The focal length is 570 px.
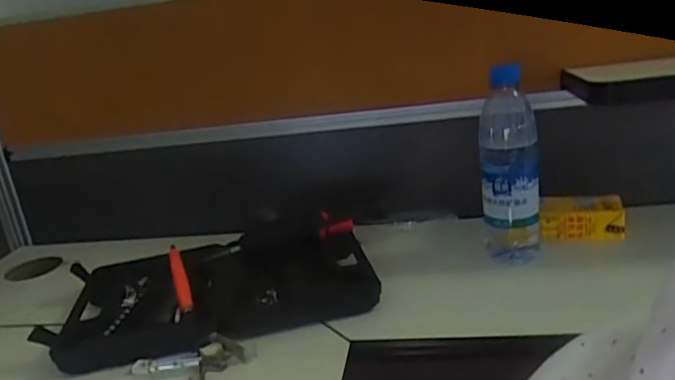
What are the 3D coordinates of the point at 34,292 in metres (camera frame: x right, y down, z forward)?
(-0.397, 0.134, 0.752)

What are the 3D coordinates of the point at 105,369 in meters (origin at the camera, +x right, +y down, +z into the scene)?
(-0.230, 0.178, 0.567)

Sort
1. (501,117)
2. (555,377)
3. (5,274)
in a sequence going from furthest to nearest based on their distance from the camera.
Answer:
(5,274)
(501,117)
(555,377)

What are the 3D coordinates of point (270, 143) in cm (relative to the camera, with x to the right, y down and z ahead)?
(-9.1, -6.4, 78.1)

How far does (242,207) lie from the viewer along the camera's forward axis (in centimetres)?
83.3

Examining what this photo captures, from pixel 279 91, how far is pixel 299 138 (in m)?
0.148

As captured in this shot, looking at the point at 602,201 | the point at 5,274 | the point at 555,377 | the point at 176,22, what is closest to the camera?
the point at 555,377

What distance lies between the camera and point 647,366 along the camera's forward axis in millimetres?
233

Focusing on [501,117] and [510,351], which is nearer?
[510,351]

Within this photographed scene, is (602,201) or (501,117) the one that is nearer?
(501,117)

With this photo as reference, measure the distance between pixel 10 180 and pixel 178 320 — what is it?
488 mm

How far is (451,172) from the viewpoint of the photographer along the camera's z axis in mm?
784

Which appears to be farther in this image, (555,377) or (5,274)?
(5,274)

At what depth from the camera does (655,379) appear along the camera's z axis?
0.746ft

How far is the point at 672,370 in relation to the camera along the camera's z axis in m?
0.224

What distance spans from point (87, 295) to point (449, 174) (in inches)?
19.34

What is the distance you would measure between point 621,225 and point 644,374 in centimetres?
49.0

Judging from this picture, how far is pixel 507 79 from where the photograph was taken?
614mm

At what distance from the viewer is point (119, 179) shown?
34.68 inches

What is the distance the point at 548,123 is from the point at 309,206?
34.0 cm

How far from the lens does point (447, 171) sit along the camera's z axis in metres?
0.786

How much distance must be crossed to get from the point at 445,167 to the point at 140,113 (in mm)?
471

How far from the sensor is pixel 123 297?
0.689 m
